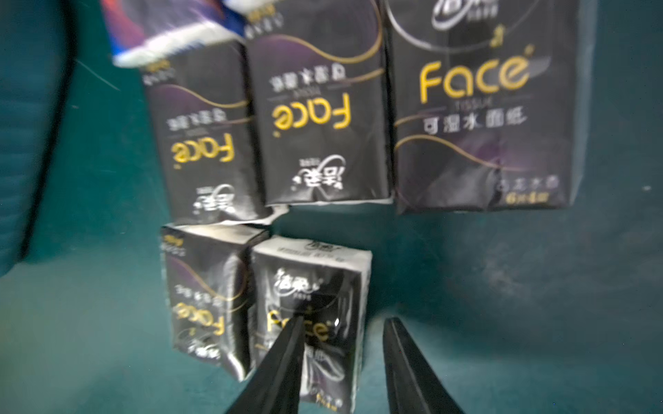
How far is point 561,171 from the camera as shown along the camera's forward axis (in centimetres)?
6.3

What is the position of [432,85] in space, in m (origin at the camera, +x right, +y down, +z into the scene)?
(0.028, -0.032, 0.066)

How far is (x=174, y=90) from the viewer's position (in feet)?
0.295

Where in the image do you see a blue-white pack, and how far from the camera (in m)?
[165,32], 0.080 m

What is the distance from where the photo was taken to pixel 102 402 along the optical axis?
188 millimetres

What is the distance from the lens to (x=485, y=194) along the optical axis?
0.068 m

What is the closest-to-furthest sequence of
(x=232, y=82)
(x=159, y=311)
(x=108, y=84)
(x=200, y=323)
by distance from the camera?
(x=232, y=82)
(x=200, y=323)
(x=108, y=84)
(x=159, y=311)

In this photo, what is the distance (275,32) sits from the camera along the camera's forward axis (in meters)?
0.076

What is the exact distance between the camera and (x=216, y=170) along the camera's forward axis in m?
0.090

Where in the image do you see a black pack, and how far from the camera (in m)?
[481, 107], 0.064 m

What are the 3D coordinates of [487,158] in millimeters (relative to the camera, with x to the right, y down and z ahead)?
(44, -12, 66)

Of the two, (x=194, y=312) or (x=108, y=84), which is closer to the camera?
(x=194, y=312)

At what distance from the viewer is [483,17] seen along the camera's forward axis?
0.060 meters

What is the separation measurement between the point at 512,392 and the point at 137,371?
0.759 ft

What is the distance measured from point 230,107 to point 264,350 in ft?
0.305

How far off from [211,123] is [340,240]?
0.069 meters

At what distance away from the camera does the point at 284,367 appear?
74mm

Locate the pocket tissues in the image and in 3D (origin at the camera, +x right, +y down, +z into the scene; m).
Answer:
[308,118], at (-0.008, -0.027, 0.077)

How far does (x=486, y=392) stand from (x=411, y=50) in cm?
13.0

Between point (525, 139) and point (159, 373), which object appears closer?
point (525, 139)
